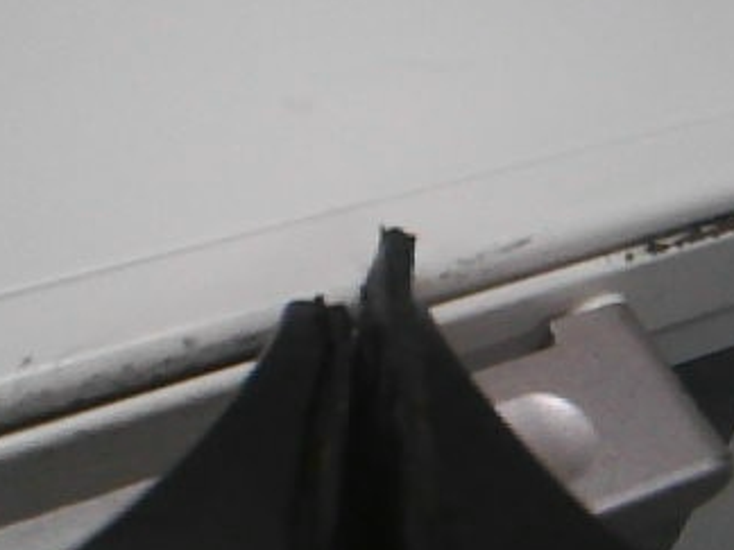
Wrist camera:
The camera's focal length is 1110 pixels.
Compute the depth of pixel <451, 116> in camera coordinates. Use millimeters. Number only. Answer: 156
Which sits closer to the camera, pixel <504, 75> or pixel <107, 419>, in this frame? Answer: pixel <107, 419>
Can you tell me which is farther away, pixel <592, 53> or pixel <513, 447>? Answer: pixel <592, 53>
How far is pixel <7, 62> from where the picture was taken in millimeters? Number only. Answer: 156
what depth is pixel <639, 73> at
Use millimeters. Number only. Answer: 167
